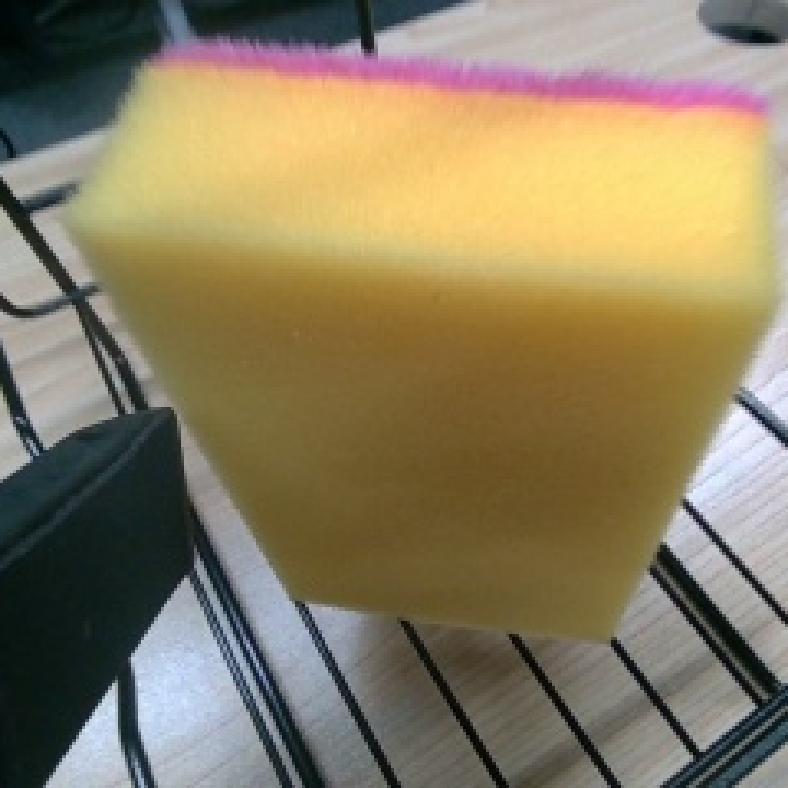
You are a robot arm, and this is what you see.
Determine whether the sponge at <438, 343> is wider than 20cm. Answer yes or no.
no
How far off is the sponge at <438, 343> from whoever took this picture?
7.4cm, roughly.
